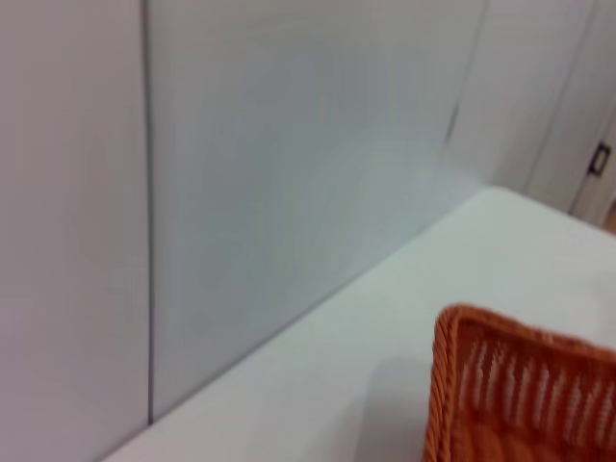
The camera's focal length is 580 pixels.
Can you tell me which is farther away, the spot at (185,193) or the orange basket at (520,395)?

The orange basket at (520,395)

Can you tell me which is farther away, the spot at (458,47) or the spot at (278,221)?

The spot at (458,47)

Can you tell me which is farther away, the spot at (54,241) or the spot at (402,40)?

The spot at (402,40)

If I'm looking through this camera, how far away is the spot at (168,428)?

433 mm

Judging from the image, how far is the orange basket at (520,395) from the spot at (278,221)?

228 mm

Distance from the spot at (54,241) to the spot at (185,193)?

84 mm

